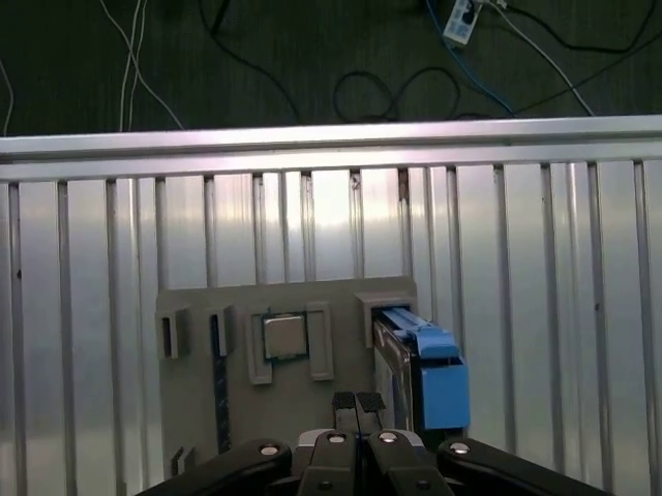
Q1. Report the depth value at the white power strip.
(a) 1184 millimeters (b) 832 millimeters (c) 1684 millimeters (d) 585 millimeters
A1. a

